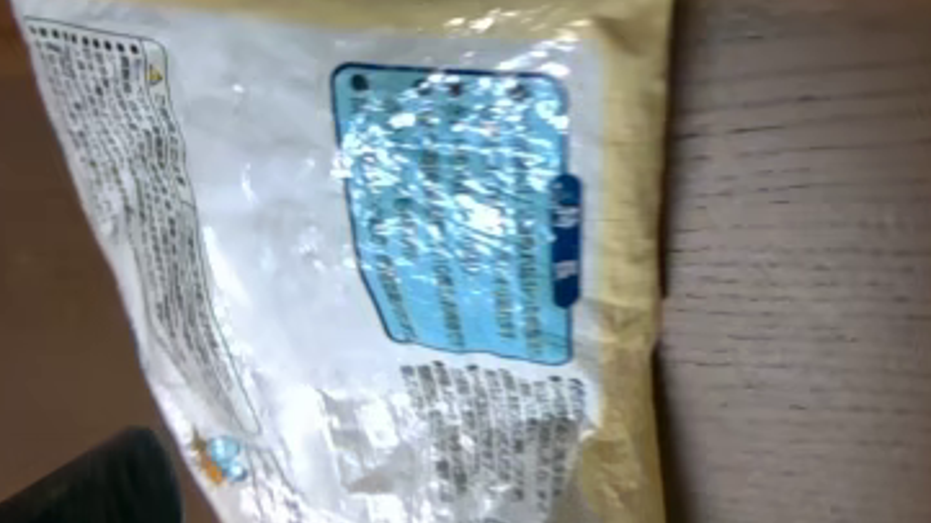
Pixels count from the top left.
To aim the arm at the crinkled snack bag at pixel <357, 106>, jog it 3.2 cm left and 2.8 cm up.
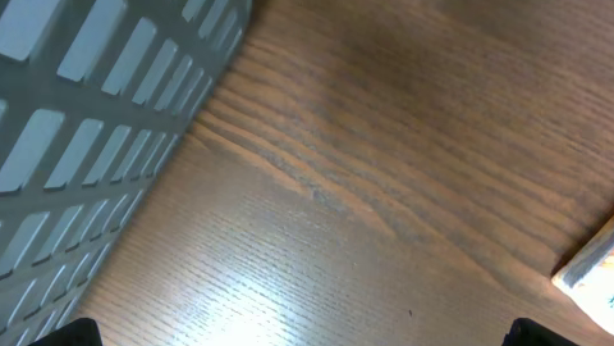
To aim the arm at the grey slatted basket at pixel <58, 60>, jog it 6.7 cm left and 5.6 cm up.
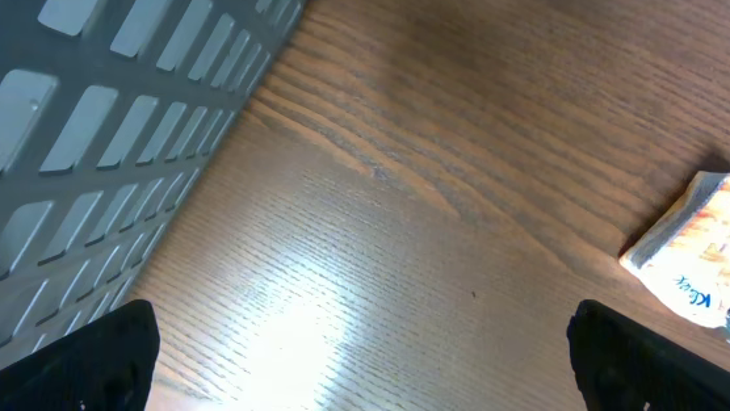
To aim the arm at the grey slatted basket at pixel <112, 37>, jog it 6.7 cm left and 5.5 cm up.
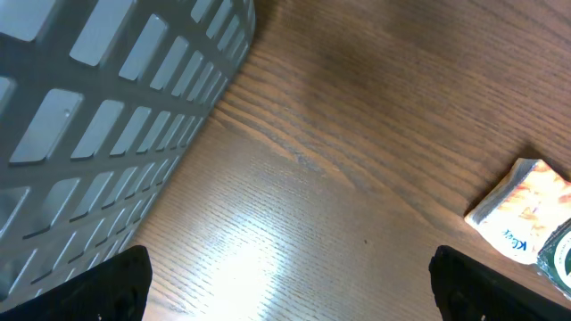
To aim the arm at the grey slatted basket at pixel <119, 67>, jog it 6.7 cm left and 5.5 cm up.
